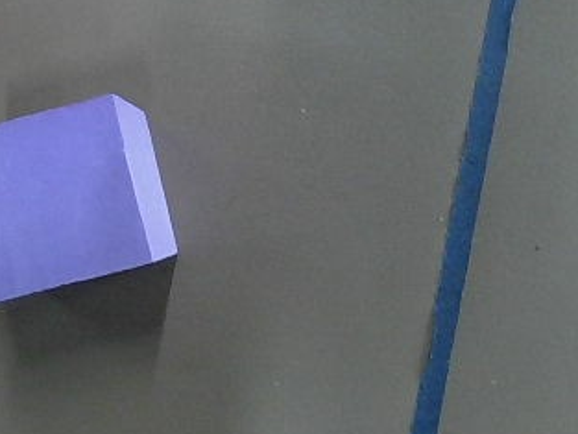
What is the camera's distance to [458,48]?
0.346m

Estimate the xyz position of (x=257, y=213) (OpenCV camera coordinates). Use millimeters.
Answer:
(-13, -2, 347)

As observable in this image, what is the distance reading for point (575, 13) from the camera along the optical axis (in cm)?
34.6

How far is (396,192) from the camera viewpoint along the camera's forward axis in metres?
0.346

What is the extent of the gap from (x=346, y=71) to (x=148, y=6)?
0.085 meters

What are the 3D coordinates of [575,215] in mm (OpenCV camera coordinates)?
(113, -1, 346)

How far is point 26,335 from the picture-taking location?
347mm

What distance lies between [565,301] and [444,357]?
0.172 ft

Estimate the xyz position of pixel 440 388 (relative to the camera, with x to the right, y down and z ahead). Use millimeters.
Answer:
(60, 68, 347)

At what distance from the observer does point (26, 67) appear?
0.346 metres

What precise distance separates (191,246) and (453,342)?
112 mm

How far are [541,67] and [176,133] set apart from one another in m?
0.149

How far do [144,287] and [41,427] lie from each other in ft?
0.237

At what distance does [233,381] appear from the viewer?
13.67 inches

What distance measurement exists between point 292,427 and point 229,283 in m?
0.063

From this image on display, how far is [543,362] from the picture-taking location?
0.347 meters

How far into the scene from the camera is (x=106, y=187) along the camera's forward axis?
0.930 ft

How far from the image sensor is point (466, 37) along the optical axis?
346 millimetres
